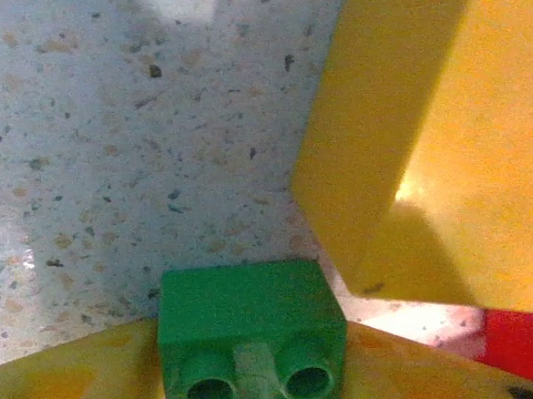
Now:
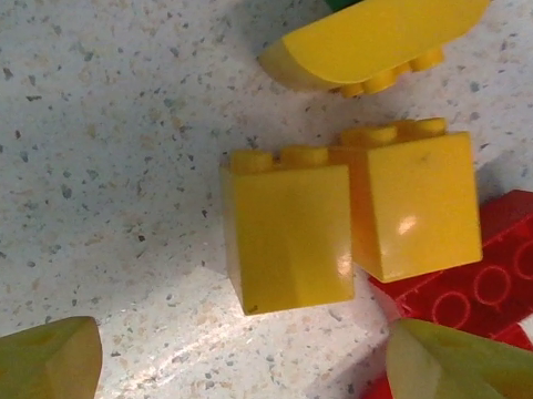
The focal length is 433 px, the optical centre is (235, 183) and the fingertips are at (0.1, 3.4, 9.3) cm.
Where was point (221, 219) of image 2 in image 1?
[315, 82]
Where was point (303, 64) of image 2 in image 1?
out of view
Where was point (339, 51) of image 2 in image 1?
out of view
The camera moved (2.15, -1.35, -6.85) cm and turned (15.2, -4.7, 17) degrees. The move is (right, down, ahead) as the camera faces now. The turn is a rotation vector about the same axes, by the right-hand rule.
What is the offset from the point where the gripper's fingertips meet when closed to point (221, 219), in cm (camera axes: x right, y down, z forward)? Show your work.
In image 1: (315, 82)
Lens distortion: small
Without the rotation = (315, 82) rotated by (-15.2, 4.7, -17) degrees = (333, 173)
Shift in x = 333 - 221 = 112 px
Pixels from centre = 333 - 235 = 98 px
Depth = (focal length * move right - pixels from centre * move ahead) / shift = (433 * 2.15 - 98 * (-6.85)) / 112 = (930.95 - (-671.3)) / 112 = 1602.25 / 112 = 14.3 cm
Right of the camera = (x - centre x) * depth / focal length = (221 - 235) * 14.3 / 433 = -0.5 cm
Down from the camera = (y - centre y) * depth / focal length = (219 - 183) * 14.3 / 433 = 1.2 cm
Offset = (right, down, depth) - fingertips = (-0.5, 1.2, 14.3) - (0.1, 3.4, 9.3) = (-0.6, -2.2, 5.0) cm
Between the fingers? no
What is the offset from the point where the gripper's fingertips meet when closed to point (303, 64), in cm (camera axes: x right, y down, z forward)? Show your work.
In image 1: out of view, so can't triangulate
Depth ≈ 11.1 cm
Right of the camera = (x - centre x) * depth / focal length = (303 - 235) * 11.1 / 433 = 1.7 cm
Down from the camera = (y - centre y) * depth / focal length = (64 - 183) * 11.1 / 433 = -3.1 cm
Offset = (right, down, depth) - fingertips = (1.7, -3.1, 11.1) - (0.1, 3.4, 9.3) = (1.6, -6.5, 1.8) cm
Between the fingers? no
